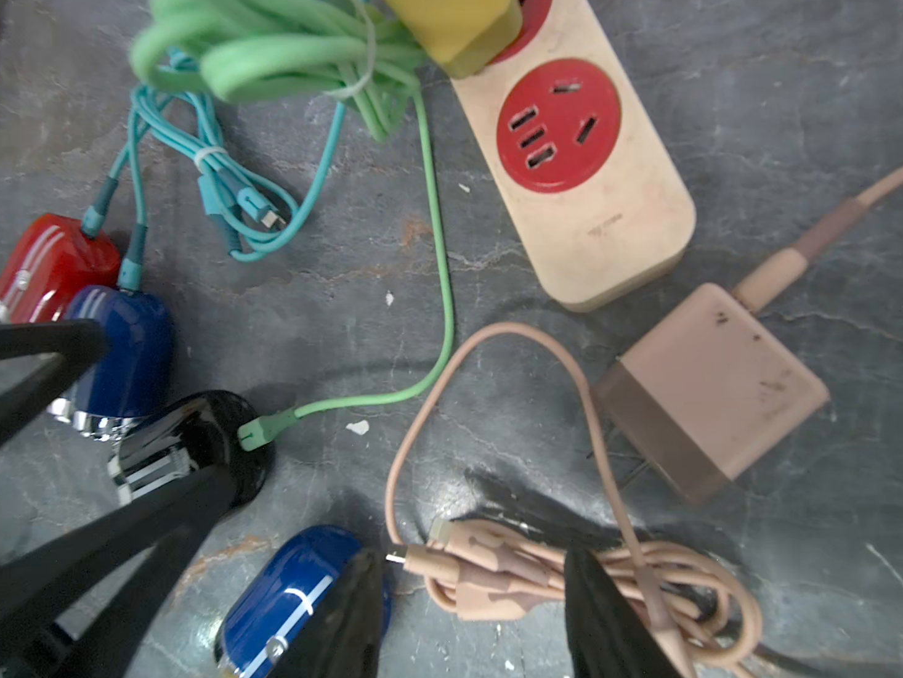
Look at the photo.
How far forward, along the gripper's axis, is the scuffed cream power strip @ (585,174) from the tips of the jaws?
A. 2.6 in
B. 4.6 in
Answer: A
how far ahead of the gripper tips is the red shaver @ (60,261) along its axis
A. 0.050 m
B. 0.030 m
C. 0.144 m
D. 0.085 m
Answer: C
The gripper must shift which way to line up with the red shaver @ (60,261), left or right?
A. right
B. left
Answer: B
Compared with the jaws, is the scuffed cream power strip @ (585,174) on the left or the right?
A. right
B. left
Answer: A
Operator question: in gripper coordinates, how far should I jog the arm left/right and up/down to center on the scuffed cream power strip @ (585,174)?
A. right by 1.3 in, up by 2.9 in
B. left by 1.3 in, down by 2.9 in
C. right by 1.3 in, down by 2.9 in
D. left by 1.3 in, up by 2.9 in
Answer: A
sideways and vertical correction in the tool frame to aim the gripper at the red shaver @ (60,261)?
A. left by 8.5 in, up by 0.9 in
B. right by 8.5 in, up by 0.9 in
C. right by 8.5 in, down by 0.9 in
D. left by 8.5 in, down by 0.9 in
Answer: A
